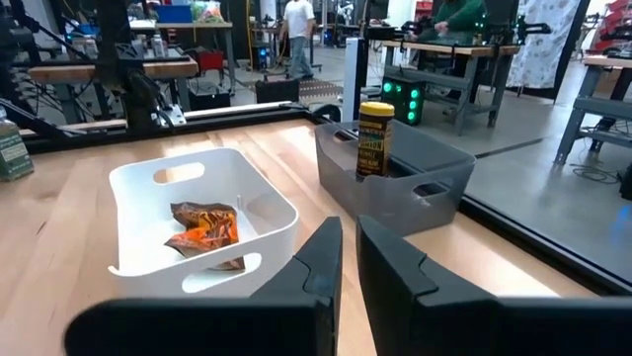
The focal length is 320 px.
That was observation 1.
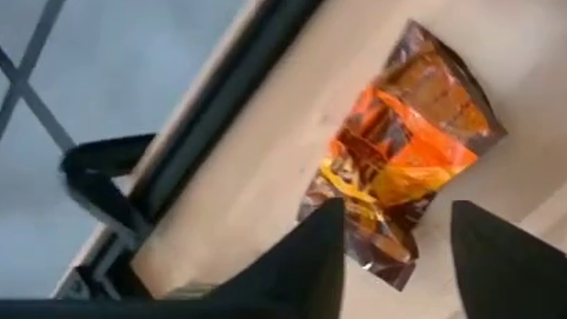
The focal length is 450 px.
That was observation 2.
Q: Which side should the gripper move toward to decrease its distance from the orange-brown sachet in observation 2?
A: right
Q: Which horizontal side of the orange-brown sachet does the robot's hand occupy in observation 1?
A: right
